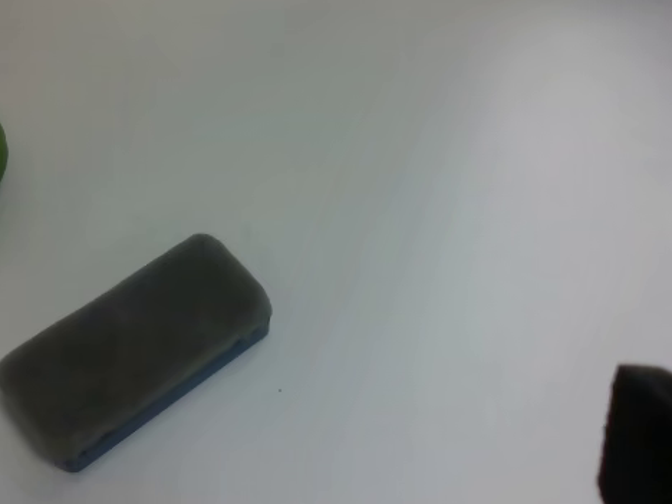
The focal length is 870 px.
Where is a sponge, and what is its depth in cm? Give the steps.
Position in the image: (134, 348)
Edges: (18, 431), (244, 267)
Apparent size = √((244 - 18)² + (431 - 267)²) = 279 px
Actual size ≈ 10.0 cm
Distance = focal length · actual size / apparent size = 870 · 10.0 / 279 = 31.2 cm
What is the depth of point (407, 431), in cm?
32.2
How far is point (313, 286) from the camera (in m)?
0.350
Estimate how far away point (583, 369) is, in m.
0.339
